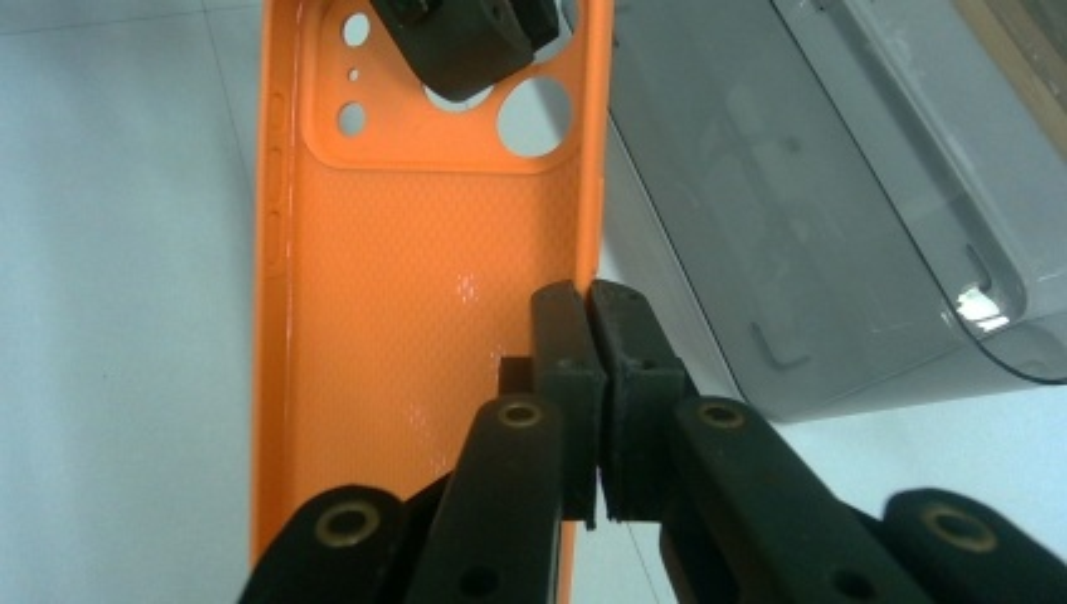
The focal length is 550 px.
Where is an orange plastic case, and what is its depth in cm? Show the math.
Position in the image: (421, 225)
Edge pixels: (258, 276), (590, 281)
Span in pixels = sqrt((590 - 258)**2 + (281 - 276)**2) = 332 px
Physical span ~ 5.8 cm
Depth = focal length * physical span / span in pixels = 550 * 5.8 / 332 = 9.6 cm
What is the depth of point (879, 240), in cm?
13.3
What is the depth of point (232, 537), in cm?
17.0
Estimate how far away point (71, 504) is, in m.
0.16
